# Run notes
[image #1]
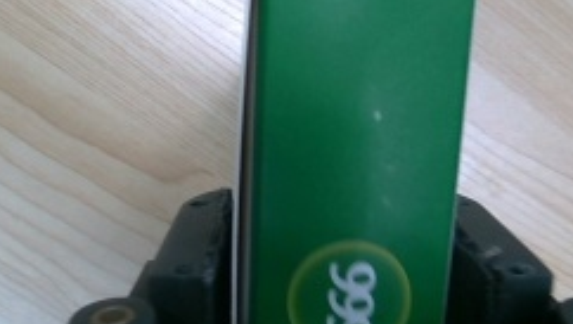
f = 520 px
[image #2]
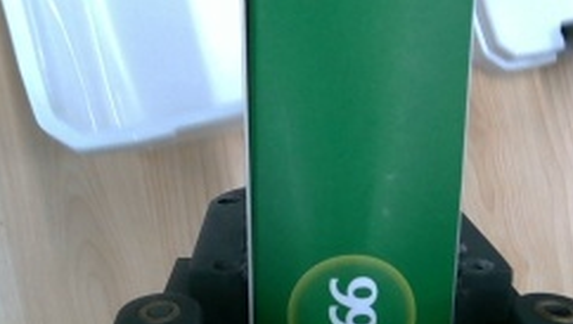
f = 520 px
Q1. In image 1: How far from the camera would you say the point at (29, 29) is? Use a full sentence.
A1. Along the camera's viewing axis, the point at (29, 29) is 0.194 meters out.

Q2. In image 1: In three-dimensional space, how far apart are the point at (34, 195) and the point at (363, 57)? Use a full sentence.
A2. The estimated distance from the point at (363, 57) to the point at (34, 195) is 0.171 meters.

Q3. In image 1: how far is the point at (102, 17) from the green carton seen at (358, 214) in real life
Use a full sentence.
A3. The real-world distance between the green carton seen at (358, 214) and the point at (102, 17) is approximately 0.160 meters.

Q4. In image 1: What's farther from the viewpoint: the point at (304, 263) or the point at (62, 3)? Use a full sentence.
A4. Between the point at (304, 263) and the point at (62, 3), the object deeper in the scene is the point at (62, 3).

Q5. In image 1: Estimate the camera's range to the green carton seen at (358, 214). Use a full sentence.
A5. The camera sees the green carton seen at (358, 214) at a depth of 0.070 meters.

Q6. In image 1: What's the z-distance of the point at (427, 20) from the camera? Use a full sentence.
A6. The scene depth at the point at (427, 20) is 0.067 meters.

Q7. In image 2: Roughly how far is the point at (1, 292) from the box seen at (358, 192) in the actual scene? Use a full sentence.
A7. The segment joining the point at (1, 292) and the box seen at (358, 192) has a length of 0.322 meters.

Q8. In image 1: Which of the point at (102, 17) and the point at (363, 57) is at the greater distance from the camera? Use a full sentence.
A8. Between the point at (102, 17) and the point at (363, 57), the one lying at greater depth is the point at (102, 17).

